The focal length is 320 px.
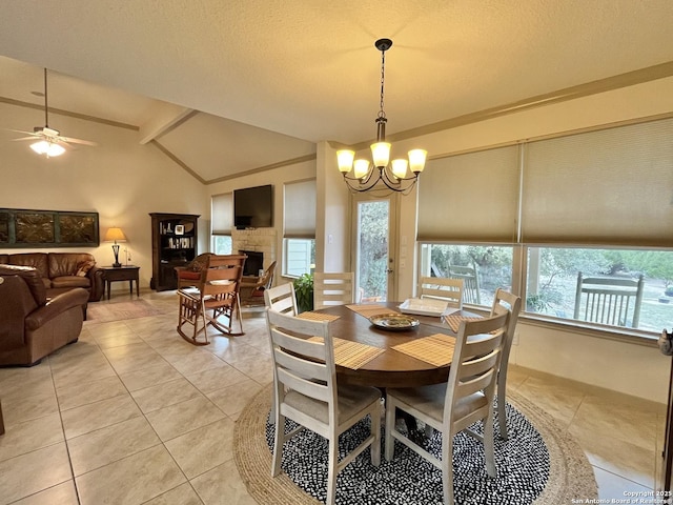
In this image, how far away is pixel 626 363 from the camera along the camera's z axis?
8.32 ft

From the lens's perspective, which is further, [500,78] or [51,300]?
[51,300]

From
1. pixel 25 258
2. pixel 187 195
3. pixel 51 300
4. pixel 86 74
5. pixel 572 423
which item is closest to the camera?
pixel 572 423

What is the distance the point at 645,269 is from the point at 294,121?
352 centimetres

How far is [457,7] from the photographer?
1815mm

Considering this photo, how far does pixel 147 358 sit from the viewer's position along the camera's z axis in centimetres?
331

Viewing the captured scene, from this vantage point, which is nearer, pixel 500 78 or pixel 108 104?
pixel 500 78

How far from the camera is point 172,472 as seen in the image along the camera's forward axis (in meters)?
1.73

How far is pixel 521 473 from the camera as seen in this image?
1.74 metres

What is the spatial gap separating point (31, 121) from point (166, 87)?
483 centimetres

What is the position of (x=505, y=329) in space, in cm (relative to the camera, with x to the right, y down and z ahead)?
(87, 40, 164)

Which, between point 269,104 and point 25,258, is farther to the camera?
point 25,258

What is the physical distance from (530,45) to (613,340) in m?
2.34

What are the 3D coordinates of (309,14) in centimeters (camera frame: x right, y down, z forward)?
(-16, -141, 189)

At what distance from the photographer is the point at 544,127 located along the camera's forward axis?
2.86 m

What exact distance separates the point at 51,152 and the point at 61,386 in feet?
10.6

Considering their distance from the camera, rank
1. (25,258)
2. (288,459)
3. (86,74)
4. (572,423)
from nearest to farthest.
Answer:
1. (288,459)
2. (572,423)
3. (86,74)
4. (25,258)

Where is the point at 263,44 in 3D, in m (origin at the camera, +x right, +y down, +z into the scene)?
(-0.50, -1.42, 2.19)

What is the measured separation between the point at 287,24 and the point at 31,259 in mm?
6306

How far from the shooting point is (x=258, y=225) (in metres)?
6.30

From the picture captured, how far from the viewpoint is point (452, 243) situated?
3.51 metres

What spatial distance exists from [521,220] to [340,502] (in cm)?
273

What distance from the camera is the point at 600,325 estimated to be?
268 centimetres
